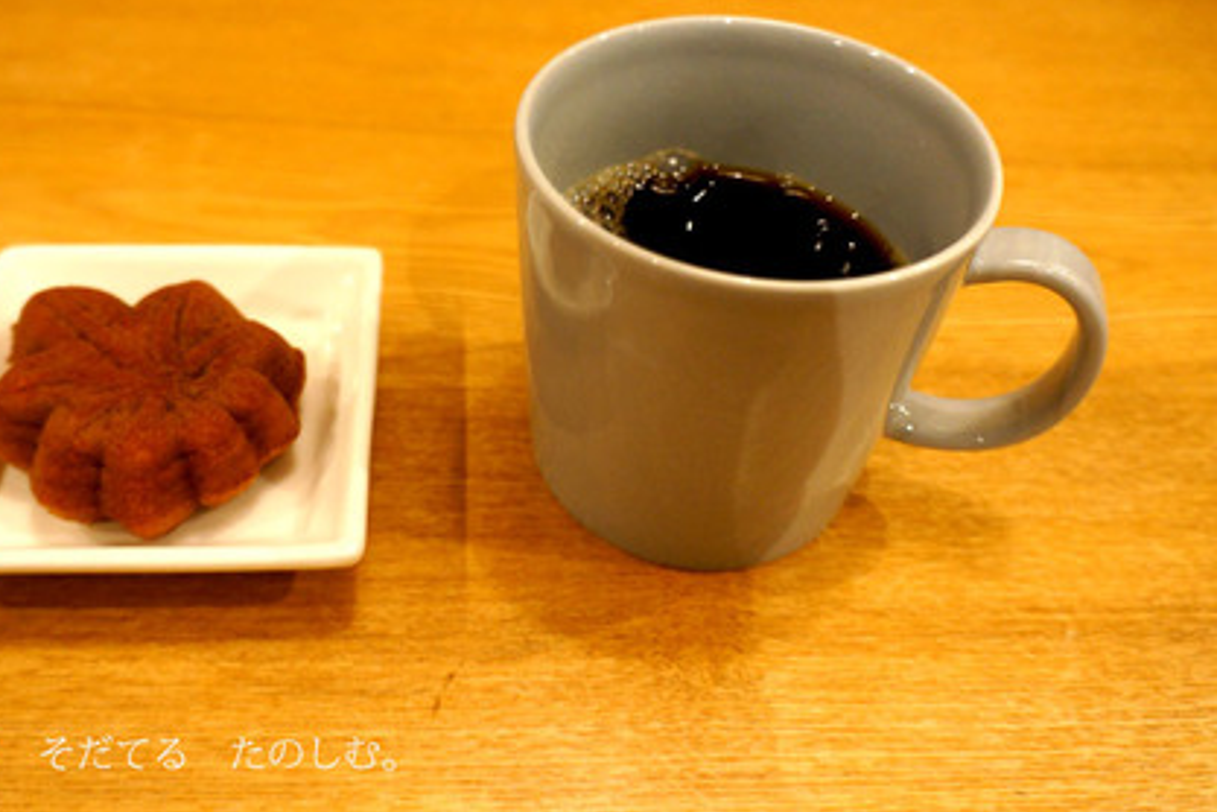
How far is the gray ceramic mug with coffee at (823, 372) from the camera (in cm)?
25.8
